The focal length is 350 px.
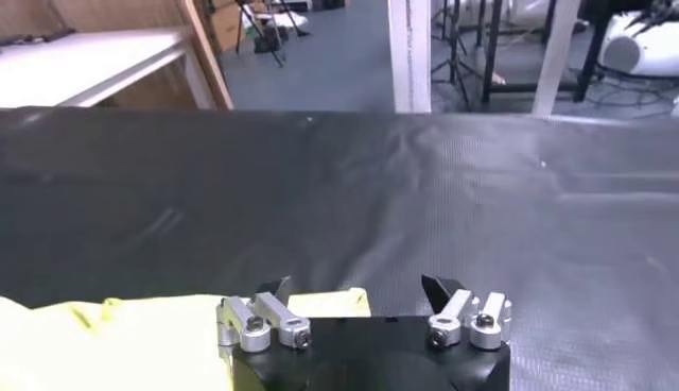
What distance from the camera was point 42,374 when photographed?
8.86 inches

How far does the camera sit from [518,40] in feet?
8.936

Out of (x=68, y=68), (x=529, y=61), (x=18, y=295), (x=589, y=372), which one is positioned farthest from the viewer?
(x=529, y=61)

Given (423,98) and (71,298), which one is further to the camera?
(423,98)

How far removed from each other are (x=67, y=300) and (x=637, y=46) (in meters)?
2.702

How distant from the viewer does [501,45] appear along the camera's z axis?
2.717 meters

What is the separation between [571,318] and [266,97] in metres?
2.646

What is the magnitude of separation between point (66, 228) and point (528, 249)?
1.475 ft

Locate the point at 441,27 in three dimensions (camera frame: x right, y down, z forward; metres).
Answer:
(0.939, -1.611, 3.226)

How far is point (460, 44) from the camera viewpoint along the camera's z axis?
9.173 ft

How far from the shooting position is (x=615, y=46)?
2059 mm

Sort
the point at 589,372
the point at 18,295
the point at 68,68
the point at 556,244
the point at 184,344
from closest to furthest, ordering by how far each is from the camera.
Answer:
the point at 589,372 → the point at 184,344 → the point at 556,244 → the point at 18,295 → the point at 68,68

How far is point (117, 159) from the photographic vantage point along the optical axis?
0.469m

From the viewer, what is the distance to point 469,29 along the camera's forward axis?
3.104 meters

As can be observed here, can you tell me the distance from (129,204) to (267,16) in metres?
4.083

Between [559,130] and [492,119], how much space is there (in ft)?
0.234

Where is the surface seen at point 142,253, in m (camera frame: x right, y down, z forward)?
(-0.185, 0.049, 0.324)

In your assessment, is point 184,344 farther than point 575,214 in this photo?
No

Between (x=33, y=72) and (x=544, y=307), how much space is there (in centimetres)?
125.3

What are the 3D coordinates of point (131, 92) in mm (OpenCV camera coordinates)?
(-826, -425, 1366)

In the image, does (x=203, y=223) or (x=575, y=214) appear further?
(x=203, y=223)

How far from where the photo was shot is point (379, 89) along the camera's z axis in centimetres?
245.7

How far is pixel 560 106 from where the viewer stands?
1.934m
